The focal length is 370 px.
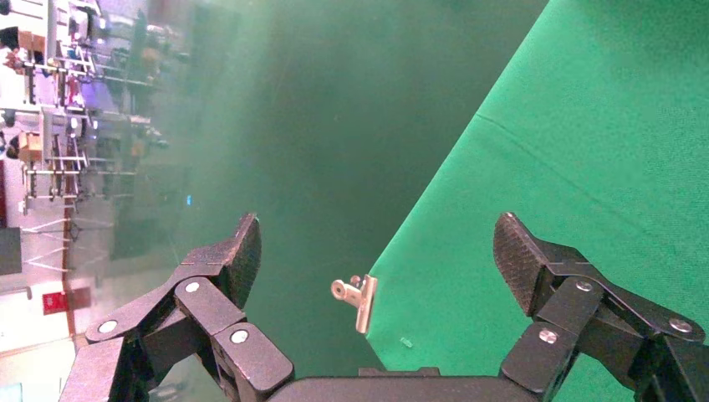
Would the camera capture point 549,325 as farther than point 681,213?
No

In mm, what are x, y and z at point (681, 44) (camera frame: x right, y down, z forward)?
(208, -102, 230)

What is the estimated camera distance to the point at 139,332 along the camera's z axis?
3.60 inches

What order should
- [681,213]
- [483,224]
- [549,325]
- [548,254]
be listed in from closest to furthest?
[549,325] < [548,254] < [681,213] < [483,224]

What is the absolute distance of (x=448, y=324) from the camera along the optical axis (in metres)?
0.357

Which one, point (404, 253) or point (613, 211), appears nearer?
point (613, 211)

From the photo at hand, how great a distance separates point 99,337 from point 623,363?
0.439 ft

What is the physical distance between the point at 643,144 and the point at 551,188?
65 millimetres

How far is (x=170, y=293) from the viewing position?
105 mm

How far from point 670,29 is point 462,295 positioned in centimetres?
25.0

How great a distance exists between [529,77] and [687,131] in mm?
111

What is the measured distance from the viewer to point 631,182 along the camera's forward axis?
0.251 metres

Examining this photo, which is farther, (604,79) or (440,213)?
(440,213)

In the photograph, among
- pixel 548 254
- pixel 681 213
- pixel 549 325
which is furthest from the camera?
pixel 681 213

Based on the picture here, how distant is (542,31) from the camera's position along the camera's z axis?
289mm

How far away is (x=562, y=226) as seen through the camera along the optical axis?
284 mm

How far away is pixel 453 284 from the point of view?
352 millimetres

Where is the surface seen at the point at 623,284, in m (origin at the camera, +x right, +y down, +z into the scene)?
(0.192, 0.057, 0.259)

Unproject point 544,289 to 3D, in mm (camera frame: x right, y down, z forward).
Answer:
(61, 27, 116)

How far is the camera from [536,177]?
0.966 feet

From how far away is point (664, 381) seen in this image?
0.083 metres

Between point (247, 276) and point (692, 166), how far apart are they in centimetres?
27.5

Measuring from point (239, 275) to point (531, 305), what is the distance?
10.1 centimetres
